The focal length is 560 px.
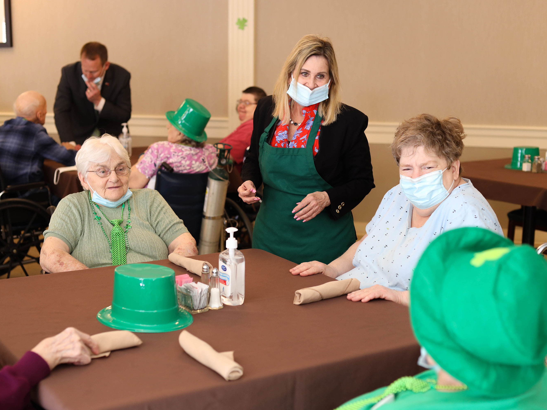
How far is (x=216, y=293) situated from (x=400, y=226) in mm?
727

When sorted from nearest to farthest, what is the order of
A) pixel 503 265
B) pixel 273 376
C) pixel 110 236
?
pixel 503 265 < pixel 273 376 < pixel 110 236

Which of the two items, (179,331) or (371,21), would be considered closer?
(179,331)

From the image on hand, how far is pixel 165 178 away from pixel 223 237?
62 centimetres

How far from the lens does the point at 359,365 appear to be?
1.23 m

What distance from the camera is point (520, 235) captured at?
4.90 meters

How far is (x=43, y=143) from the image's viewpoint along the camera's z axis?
143 inches

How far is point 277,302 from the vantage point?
5.10ft

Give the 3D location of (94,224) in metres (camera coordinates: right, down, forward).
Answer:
(-0.68, 0.08, 2.10)

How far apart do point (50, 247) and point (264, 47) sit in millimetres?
3610

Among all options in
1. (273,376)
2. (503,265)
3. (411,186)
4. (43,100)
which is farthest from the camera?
(43,100)

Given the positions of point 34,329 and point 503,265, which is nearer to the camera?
point 503,265

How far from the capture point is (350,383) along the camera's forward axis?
1.22 metres

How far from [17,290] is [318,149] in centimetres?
128

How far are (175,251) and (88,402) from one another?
1.18 meters

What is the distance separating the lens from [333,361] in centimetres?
120

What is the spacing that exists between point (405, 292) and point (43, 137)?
286cm

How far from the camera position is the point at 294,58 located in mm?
2311

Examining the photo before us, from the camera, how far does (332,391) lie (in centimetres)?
120

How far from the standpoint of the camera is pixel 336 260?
79.7 inches

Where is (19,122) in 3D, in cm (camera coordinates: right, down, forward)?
(-168, -55, 364)

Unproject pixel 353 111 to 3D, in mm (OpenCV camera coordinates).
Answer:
(343, -402, 2388)

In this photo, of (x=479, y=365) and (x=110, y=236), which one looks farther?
(x=110, y=236)
